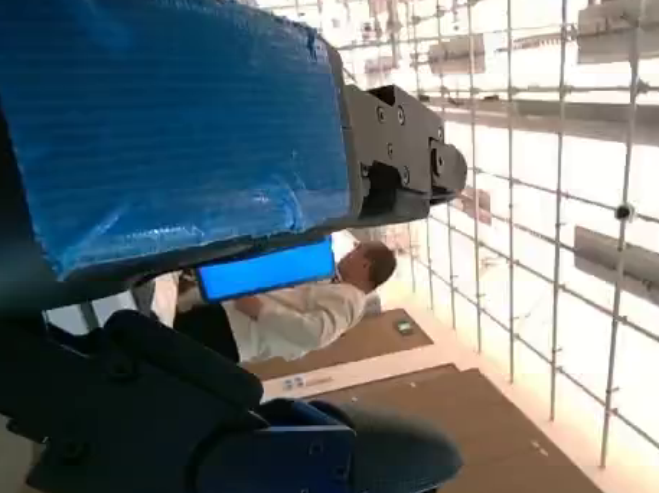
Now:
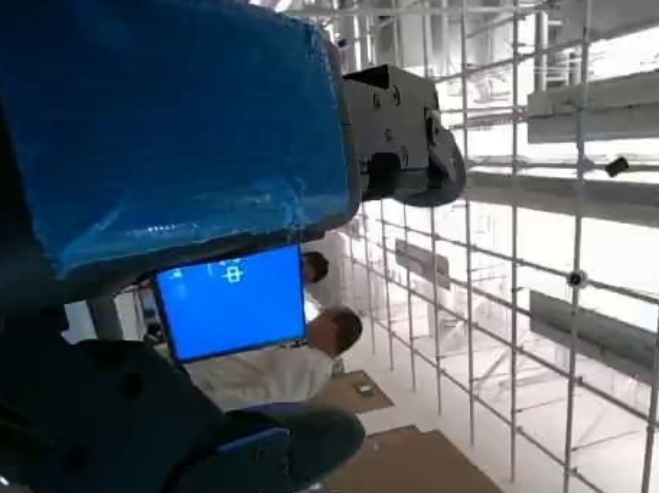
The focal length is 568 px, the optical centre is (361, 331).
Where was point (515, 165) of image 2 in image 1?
[562, 90]
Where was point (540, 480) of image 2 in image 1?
[579, 420]
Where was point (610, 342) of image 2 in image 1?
[658, 279]
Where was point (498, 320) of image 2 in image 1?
[540, 257]
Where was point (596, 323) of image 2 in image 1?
[644, 259]
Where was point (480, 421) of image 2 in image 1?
[520, 360]
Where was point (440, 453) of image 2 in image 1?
[478, 391]
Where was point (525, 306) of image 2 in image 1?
[569, 242]
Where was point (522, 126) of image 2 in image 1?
[571, 45]
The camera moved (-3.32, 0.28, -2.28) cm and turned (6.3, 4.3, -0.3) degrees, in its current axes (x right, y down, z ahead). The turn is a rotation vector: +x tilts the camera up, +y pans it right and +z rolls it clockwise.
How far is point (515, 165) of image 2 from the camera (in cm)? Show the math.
Same point in image 1: (562, 90)
Lens distortion: small
With the camera's turn undone = (562, 90) rotated by (-6.3, -4.3, 0.3) degrees = (510, 166)
Shift in x = 510 - 515 = -5 px, too small to triangulate
Estimated depth ≈ 326.7 cm
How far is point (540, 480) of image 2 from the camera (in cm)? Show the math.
Same point in image 1: (579, 420)
Lens distortion: small
With the camera's turn undone = (579, 420) rotated by (-6.3, -4.3, 0.3) degrees = (535, 483)
Shift in x = 535 - 540 = -5 px, too small to triangulate
Estimated depth ≈ 342.1 cm
